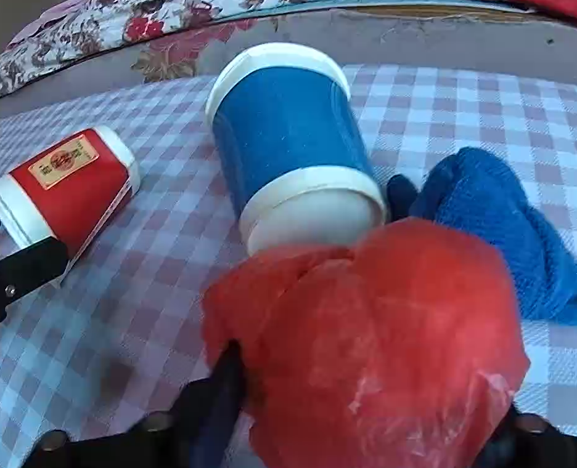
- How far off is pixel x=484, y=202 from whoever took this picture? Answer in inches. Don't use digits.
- Four inches.
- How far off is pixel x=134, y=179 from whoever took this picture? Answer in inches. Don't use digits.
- Eight inches.
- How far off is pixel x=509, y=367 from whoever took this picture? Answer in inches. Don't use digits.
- Three inches.
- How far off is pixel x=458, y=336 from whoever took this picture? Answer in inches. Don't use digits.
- Three inches.
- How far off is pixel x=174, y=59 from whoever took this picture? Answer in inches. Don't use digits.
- Sixteen inches.
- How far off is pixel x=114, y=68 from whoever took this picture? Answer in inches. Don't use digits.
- Seventeen inches.
